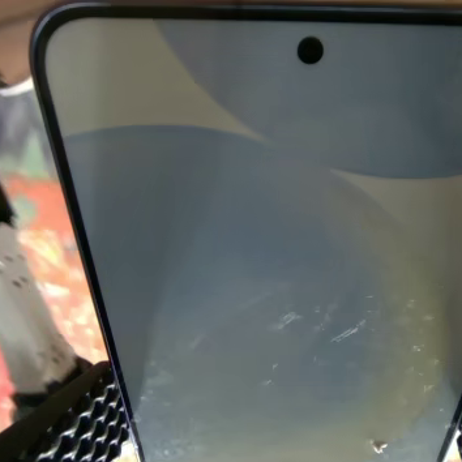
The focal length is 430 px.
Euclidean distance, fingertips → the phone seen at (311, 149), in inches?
~2.2in

